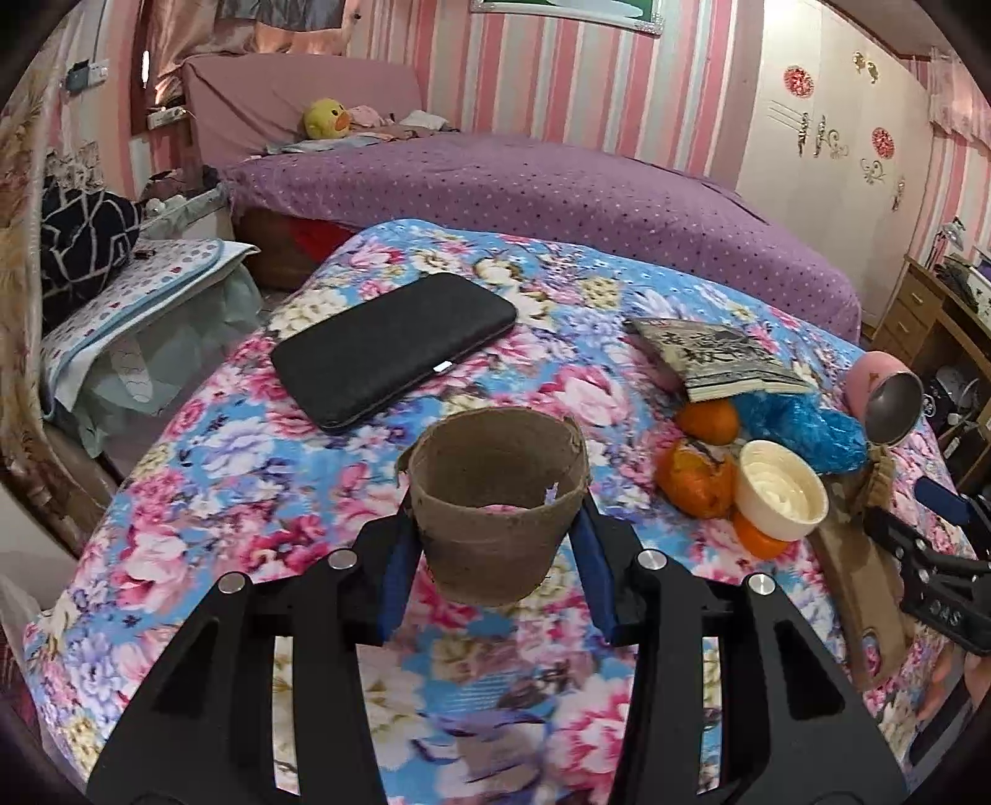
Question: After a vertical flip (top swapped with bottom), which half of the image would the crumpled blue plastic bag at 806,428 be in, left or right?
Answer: right

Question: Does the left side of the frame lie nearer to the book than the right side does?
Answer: no

